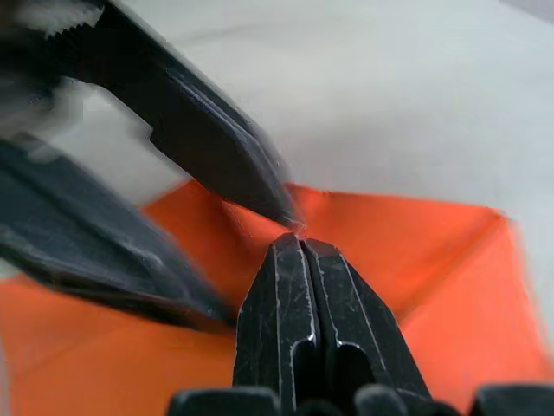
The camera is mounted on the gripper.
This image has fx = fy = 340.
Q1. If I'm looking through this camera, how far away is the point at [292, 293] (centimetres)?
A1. Around 6.5 cm

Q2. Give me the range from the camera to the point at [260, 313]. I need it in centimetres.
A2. Around 6.3 cm

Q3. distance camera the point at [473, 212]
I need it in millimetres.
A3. Around 115 mm

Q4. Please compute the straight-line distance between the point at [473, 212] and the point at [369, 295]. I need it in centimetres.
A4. Around 7.0 cm

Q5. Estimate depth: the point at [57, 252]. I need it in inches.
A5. Around 2.4 in

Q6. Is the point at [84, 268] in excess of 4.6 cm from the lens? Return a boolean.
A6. True

